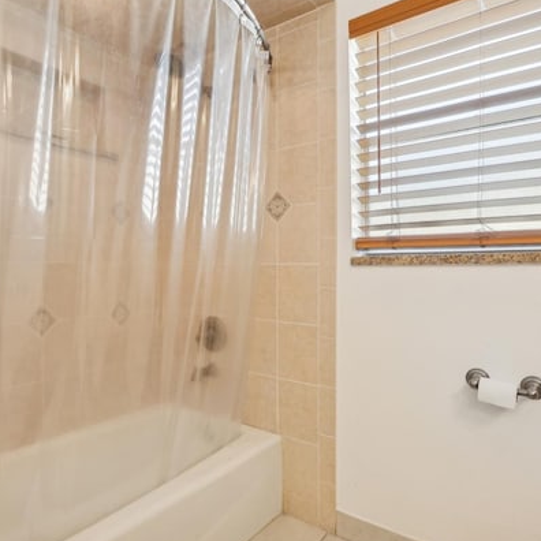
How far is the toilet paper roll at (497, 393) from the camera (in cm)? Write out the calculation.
Endpoints: (476, 390), (517, 400)
Physical span ≈ 11.4 cm
Span in pixels = √((517 − 476)² + (400 − 390)²) = 42 px
Focal length ≈ 400 px
Distance = focal length × physical span ÷ span in pixels = 400 × 11.4 ÷ 42 = 108.6 cm
